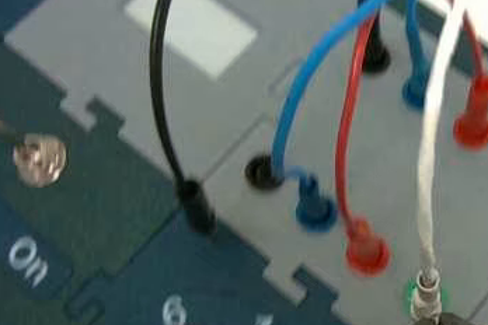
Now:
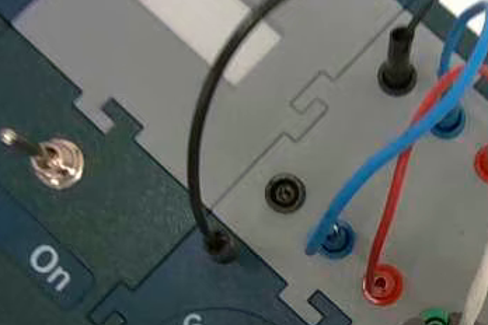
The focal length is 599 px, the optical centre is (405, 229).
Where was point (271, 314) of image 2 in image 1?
[253, 294]
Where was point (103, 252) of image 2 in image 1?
[82, 243]
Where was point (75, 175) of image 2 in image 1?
[56, 170]
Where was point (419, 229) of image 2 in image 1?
[403, 198]
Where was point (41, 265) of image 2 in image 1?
[18, 260]
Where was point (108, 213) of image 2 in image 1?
[89, 204]
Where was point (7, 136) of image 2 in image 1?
out of view
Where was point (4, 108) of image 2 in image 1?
out of view
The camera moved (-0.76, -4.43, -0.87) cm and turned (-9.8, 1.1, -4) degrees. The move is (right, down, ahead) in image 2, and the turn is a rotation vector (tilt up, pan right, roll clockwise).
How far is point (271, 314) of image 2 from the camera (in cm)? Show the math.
Match in image 1: (253, 294)
Lens distortion: small
Corrected for the turn = (253, 294) rotated by (9.8, -1.1, 4) degrees = (240, 180)
Parallax in y = 180 - 314 = -134 px
Pixels from centre = 180 - 229 = -49 px
Depth = (focal length * move down - pixels from centre * move ahead) / parallax = (599 * (-4.43) - (-49) * (-0.87)) / (-134) = (-2653.57 - 42.63) / (-134) = -2696.2 / (-134) = 20.1 cm
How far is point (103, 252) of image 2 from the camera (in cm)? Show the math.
Match in image 1: (82, 243)
Lens distortion: small
Corrected for the turn = (82, 243) rotated by (9.8, -1.1, 4) degrees = (66, 116)
Parallax in y = 116 - 252 = -136 px
Pixels from centre = 116 - 229 = -113 px
Depth = (focal length * move down - pixels from centre * move ahead) / parallax = (599 * (-4.43) - (-113) * (-0.87)) / (-136) = (-2653.57 - 98.31) / (-136) = -2751.88 / (-136) = 20.2 cm
